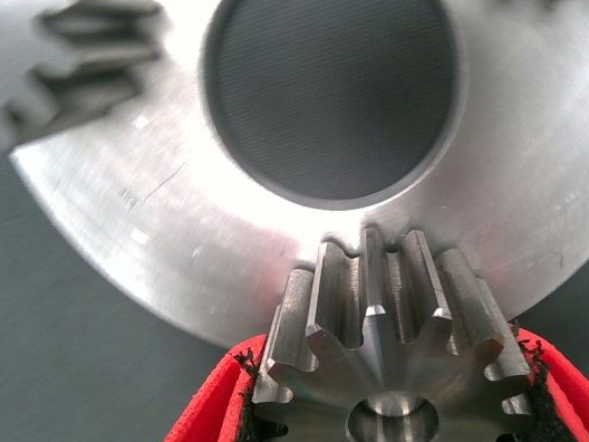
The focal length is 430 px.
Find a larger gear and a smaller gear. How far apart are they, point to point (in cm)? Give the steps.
Larger gear: pixel (394, 372), depth ≈ 7.1 cm
Smaller gear: pixel (67, 38), depth ≈ 5.6 cm
Gap across the image ≈ 6.6 cm
Depth gap = 7.1 - 5.6 = 1.5 cm
Straight-line distance = √(gap across the image² + depth gap²) = √(6.6² + 1.5²) = 6.8 cm
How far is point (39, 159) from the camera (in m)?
0.086
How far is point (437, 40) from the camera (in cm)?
8.3
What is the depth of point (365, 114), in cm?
8.9
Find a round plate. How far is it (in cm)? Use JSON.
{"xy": [578, 82], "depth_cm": 7.9}
